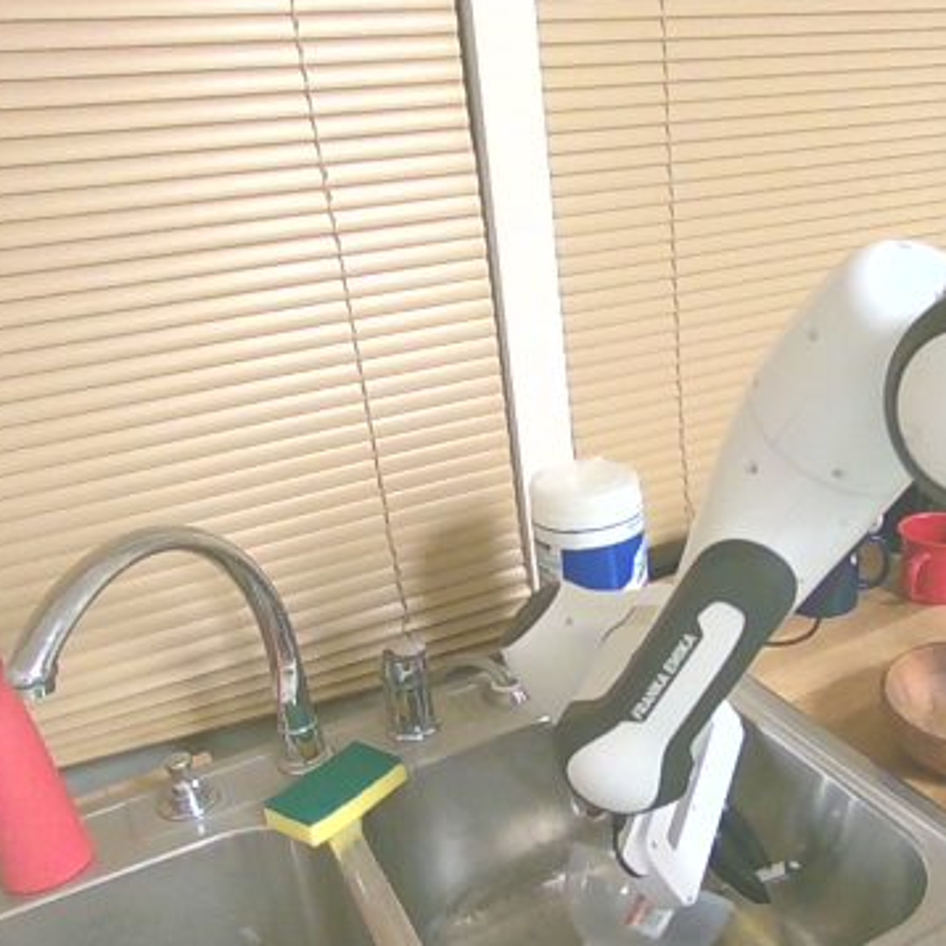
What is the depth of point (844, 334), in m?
0.52
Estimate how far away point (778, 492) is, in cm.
57.7
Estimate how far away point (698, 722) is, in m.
0.65
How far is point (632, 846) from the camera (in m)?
0.81
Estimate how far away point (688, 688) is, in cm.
63.7
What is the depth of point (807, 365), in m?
0.54
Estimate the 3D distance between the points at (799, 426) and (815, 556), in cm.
8.1
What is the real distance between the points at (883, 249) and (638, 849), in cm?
49.2
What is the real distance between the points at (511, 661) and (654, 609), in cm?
12.5
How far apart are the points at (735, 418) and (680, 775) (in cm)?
24.1
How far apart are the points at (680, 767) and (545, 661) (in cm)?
15.4
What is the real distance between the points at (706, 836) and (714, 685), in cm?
28.5
